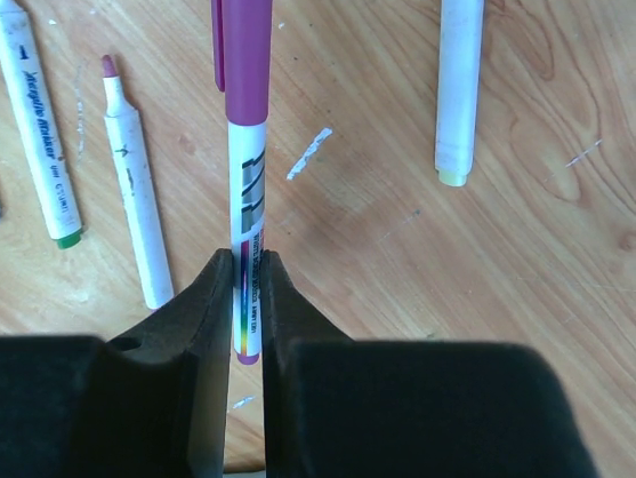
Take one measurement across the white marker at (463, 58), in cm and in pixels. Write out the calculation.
True span ~ 1.2 cm
Edges: (440, 57), (480, 60)
Span in pixels = sqrt((480 - 440)**2 + (60 - 57)**2) = 40 px
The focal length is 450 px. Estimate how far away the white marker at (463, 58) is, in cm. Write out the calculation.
Depth = focal length * true span / span in pixels = 450 * 1.2 / 40 = 13.5 cm
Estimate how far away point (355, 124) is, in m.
0.167
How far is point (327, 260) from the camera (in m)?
0.194
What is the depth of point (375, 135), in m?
0.168
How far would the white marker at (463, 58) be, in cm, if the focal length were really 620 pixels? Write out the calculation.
Depth = focal length * true span / span in pixels = 620 * 1.2 / 40 = 18.6 cm
